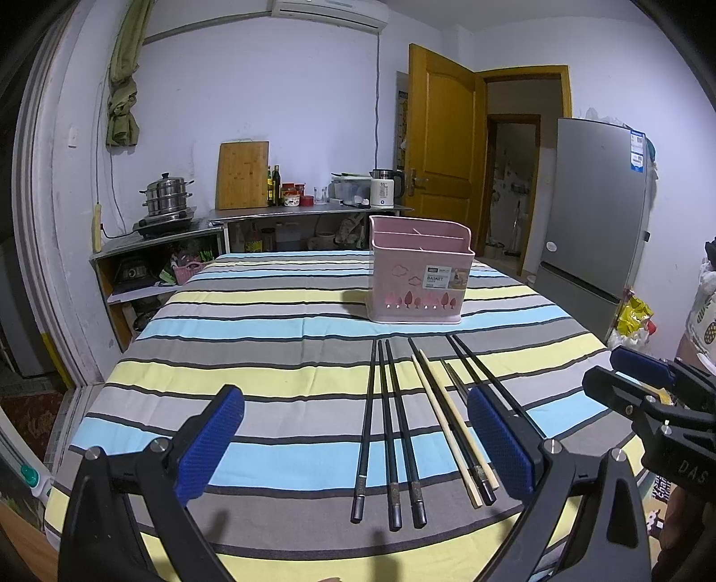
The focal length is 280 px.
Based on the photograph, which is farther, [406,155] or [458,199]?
[458,199]

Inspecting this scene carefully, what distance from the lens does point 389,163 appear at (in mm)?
1904

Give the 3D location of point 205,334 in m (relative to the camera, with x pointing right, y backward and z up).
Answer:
(-0.205, -0.340, -0.037)

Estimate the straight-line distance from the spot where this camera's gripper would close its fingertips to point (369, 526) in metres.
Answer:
0.118

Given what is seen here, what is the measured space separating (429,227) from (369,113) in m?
1.775

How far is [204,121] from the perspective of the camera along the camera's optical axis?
1.226 metres

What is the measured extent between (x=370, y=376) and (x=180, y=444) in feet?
0.784

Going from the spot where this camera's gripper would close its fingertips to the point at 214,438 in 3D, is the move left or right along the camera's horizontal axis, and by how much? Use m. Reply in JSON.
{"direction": "left", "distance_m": 0.048}

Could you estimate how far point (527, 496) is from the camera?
0.170 feet

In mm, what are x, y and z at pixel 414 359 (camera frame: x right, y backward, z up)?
(72, -318, -61)

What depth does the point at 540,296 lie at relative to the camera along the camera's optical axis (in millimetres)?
487

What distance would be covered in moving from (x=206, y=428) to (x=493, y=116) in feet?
12.935

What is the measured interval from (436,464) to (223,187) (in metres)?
1.750

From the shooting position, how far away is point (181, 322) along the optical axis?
35.8 cm

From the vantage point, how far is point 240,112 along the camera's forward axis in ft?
4.267

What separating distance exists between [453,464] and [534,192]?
10.929ft

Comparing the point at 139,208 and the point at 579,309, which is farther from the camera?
the point at 139,208

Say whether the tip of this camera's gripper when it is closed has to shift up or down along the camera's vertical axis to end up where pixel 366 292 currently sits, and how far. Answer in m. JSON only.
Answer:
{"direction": "up", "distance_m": 0.062}

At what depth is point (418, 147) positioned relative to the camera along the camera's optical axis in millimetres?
1573

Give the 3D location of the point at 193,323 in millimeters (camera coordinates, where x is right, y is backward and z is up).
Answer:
(-239, -359, -24)

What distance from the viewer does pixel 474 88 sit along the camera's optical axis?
1507 millimetres

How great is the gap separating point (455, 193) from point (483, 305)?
5.721ft

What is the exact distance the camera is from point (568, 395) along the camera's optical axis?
0.250m

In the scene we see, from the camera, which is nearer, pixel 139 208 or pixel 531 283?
pixel 139 208

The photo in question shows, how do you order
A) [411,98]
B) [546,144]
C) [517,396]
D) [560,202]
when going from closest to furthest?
[517,396], [560,202], [411,98], [546,144]

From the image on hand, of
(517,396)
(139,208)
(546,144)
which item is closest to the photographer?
(517,396)

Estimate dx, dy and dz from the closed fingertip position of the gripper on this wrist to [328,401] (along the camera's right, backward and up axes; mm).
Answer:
(-25, -126, -57)
